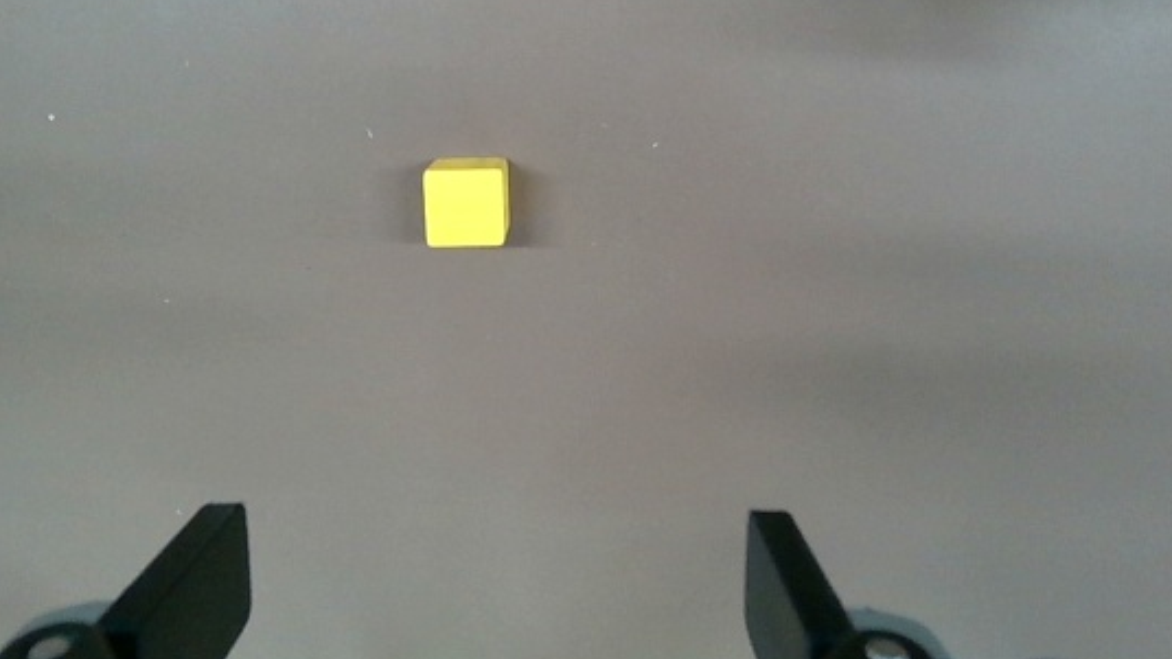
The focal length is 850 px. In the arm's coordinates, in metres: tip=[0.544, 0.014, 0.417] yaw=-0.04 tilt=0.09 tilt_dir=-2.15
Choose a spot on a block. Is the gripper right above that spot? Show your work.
Block: pixel (465, 187)
Spot straight below the gripper: (570, 188)
Gap right in the image ≈ -0.062 m
Gap up in the image ≈ 0.010 m
Image right, in the arm's axes = (cos(yaw), sin(yaw)) = (cos(-0.04), sin(-0.04)) = (0.999, -0.040)
Image up, in the arm's axes = (-sin(yaw), cos(yaw)) = (0.040, 0.999)
Move = gap right · image right + gap up · image up = -0.062 · (0.999, -0.040) + 0.010 · (0.040, 0.999) = (-0.062, 0.012) m
Goal = tip + move = (0.544, 0.014) + (-0.062, 0.012) = (0.482, 0.026) m
Length of the move = √((-0.062)² + 0.012²) = 0.063 m
Lined up (within 0.02 m)? 0.063 ≥ 0.02, so no
